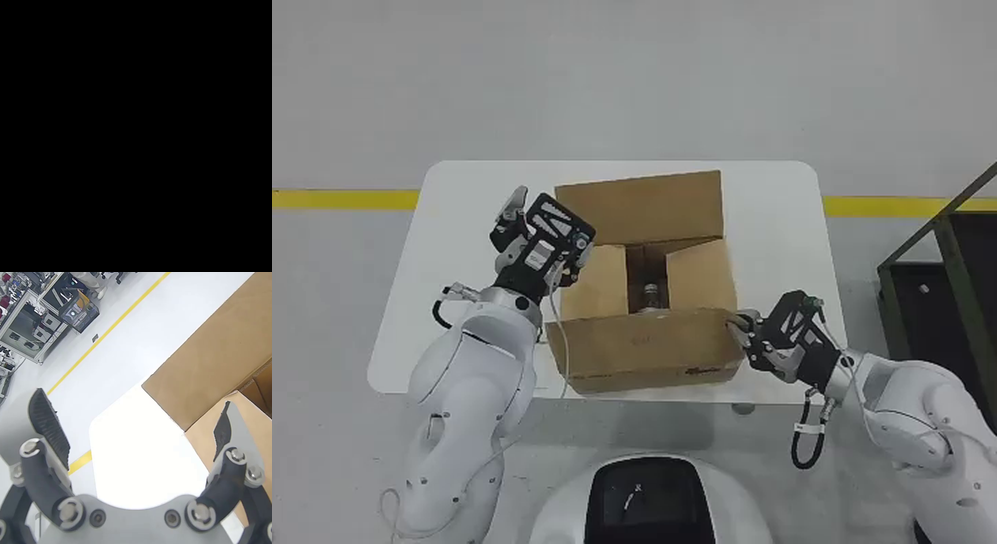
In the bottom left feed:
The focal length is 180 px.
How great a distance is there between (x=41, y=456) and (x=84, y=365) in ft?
7.734

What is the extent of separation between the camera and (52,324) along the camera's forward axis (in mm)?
2927

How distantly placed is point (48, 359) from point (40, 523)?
262.7 centimetres

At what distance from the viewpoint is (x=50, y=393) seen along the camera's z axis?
2639 mm

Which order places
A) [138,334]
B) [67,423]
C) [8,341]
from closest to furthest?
1. [138,334]
2. [67,423]
3. [8,341]

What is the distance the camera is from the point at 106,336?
7.162 ft

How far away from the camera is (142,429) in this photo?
59.2 cm

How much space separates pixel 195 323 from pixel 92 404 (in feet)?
4.143

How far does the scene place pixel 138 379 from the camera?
1579 millimetres

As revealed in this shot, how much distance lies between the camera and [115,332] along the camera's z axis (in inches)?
81.81

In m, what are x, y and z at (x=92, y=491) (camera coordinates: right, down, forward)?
(-0.351, 0.679, 1.471)

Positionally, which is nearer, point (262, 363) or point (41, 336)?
point (262, 363)

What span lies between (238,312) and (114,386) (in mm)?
1553

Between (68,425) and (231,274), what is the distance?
7.083 ft

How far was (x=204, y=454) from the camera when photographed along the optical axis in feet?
0.966

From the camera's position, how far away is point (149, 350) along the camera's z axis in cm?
162.2

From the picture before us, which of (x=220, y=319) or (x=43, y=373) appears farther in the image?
(x=43, y=373)

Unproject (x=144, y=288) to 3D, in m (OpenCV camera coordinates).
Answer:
(0.105, -1.454, 2.018)

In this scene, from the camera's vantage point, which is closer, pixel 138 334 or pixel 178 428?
pixel 178 428

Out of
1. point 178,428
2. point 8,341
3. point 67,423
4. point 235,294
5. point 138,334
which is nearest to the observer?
point 235,294

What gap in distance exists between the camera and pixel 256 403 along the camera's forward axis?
324 mm

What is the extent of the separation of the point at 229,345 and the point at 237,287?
1440 mm

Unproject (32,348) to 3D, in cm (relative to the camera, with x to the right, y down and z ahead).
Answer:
(-193.9, -111.8, 319.1)
